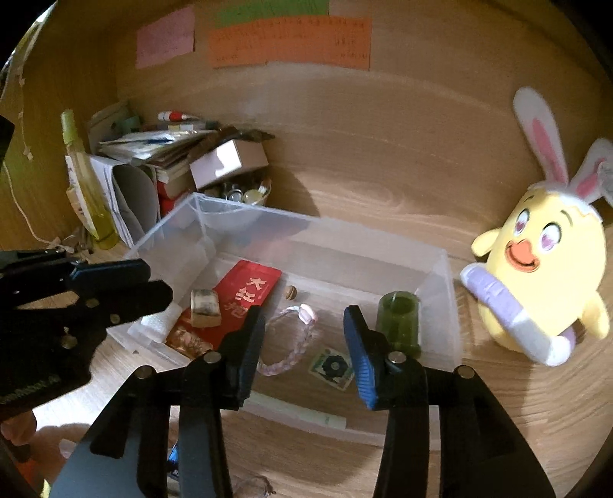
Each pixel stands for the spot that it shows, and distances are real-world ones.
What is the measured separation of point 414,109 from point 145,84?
16.55 inches

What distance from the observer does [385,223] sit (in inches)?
11.76

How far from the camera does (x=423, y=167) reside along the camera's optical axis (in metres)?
0.235

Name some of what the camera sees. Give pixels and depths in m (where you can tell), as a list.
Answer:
- yellow-green bottle (88,188)
- clear plastic bin (448,307)
- braided pink-white bracelet (291,345)
- small green card (331,368): 0.166 m
- small translucent block (206,308): 0.174 m
- green cylinder (399,322): 0.170 m

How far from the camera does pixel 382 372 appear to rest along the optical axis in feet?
0.234

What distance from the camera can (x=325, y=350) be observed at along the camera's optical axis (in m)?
0.183

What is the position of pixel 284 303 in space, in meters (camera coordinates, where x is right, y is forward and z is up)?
(-0.017, 0.226, -0.048)

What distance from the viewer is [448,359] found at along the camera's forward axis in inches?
4.66

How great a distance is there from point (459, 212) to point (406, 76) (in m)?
0.175

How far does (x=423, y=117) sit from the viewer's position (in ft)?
0.653

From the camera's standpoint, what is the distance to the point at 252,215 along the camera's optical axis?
0.220 metres

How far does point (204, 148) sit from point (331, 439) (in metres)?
0.300

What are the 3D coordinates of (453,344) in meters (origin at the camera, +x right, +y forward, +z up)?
(0.096, 0.120, -0.057)

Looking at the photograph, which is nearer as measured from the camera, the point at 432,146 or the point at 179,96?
the point at 432,146

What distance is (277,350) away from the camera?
0.191 m

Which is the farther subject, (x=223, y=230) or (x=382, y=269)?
(x=223, y=230)

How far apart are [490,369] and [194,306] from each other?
0.291 metres

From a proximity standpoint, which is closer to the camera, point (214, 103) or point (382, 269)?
point (382, 269)
